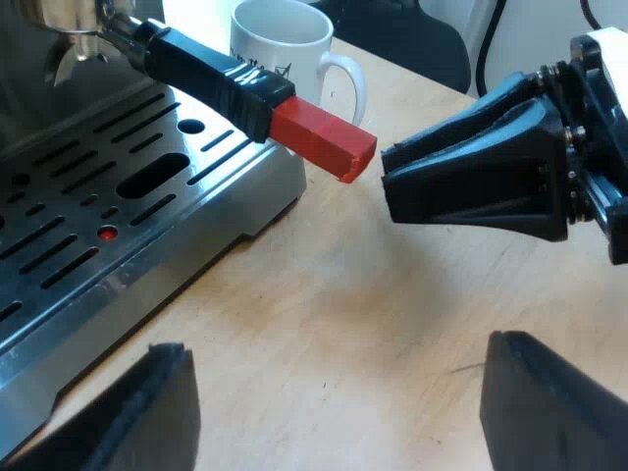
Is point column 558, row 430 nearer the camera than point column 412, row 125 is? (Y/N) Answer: Y
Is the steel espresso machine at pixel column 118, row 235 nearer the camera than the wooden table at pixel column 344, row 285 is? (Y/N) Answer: Y
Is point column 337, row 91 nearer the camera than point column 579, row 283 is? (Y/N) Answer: N
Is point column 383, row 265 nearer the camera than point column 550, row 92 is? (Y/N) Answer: N
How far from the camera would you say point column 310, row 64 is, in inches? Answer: 18.3
